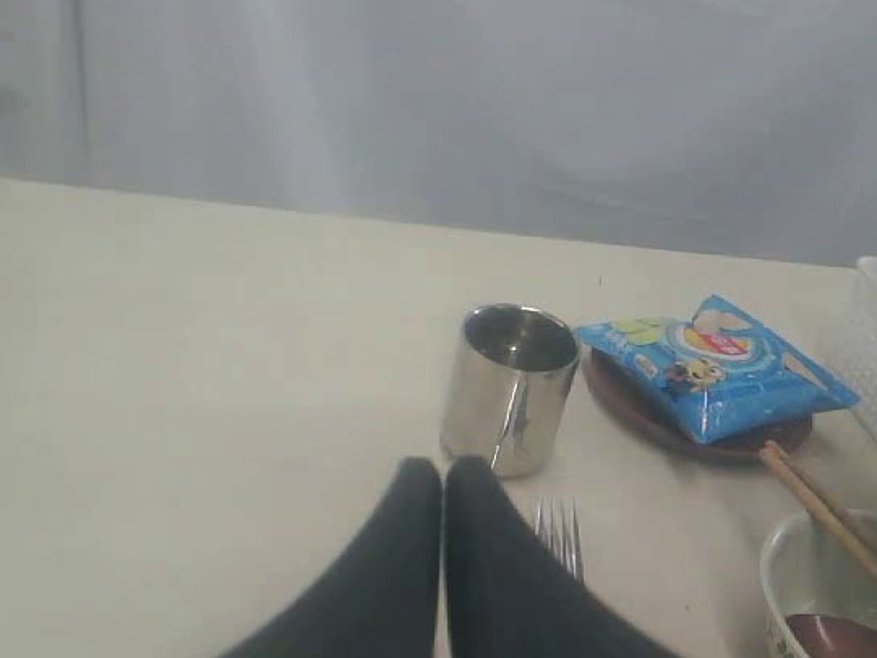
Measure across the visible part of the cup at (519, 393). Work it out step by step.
Actual size ≈ 6.5 cm
Endpoints: (451, 378), (565, 404)
Size in pixels = √((565 − 451)² + (404 − 378)²) = 117 px
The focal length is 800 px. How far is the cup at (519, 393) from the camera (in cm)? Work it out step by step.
Depth = focal length × actual size / size in pixels = 800 × 6.5 / 117 = 44.4 cm
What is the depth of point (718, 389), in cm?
49.0
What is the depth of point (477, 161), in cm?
109.4
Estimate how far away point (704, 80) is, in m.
1.058
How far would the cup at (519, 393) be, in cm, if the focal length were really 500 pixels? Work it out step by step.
Depth = focal length × actual size / size in pixels = 500 × 6.5 / 117 = 27.8 cm
